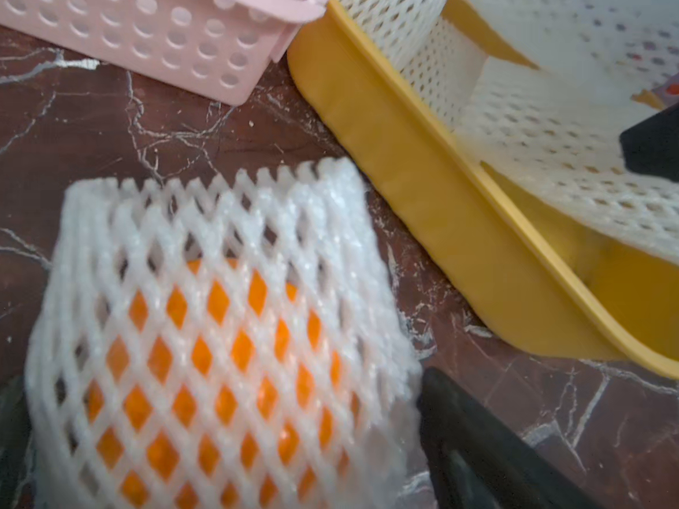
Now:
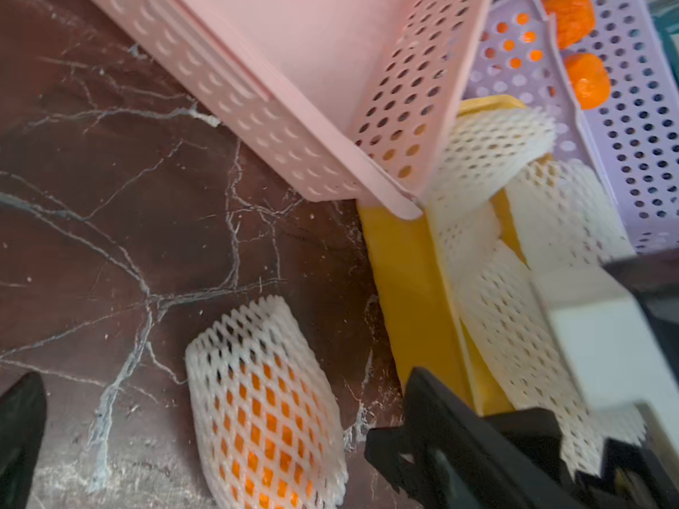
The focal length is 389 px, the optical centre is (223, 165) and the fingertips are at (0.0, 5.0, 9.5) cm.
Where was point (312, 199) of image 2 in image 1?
[237, 100]
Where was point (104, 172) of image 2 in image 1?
out of view
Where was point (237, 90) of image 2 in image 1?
out of view
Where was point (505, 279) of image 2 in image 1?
[507, 85]
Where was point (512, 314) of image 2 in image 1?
[532, 115]
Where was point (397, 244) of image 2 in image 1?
[353, 103]
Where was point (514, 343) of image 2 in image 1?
[550, 147]
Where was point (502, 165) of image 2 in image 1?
out of view
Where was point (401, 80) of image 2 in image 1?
out of view
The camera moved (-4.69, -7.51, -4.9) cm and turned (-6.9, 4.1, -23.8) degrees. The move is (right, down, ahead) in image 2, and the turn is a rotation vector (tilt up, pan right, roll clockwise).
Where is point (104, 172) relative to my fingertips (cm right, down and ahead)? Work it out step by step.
Match in image 1: out of view, so can't triangulate
Estimated depth ≈ 20.5 cm
Right of the camera = (x - centre x) × depth / focal length = (104 - 223) × 20.5 / 389 = -6.3 cm
Down from the camera = (y - centre y) × depth / focal length = (172 - 165) × 20.5 / 389 = 0.4 cm
From the fingertips = (right, down, depth) - fingertips = (-6.3, 0.4, 20.5) - (0.0, 5.0, 9.5) = (-6.3, -4.6, 11.0) cm
Between the fingers? no
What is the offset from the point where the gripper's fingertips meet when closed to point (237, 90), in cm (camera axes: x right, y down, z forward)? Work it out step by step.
Match in image 1: out of view, so can't triangulate
Estimated depth ≈ 19.5 cm
Right of the camera ≈ 0.7 cm
Down from the camera ≈ -3.5 cm
From the fingertips = (right, down, depth) - fingertips = (0.7, -3.5, 19.5) - (0.0, 5.0, 9.5) = (0.7, -8.5, 10.0) cm
Between the fingers? no
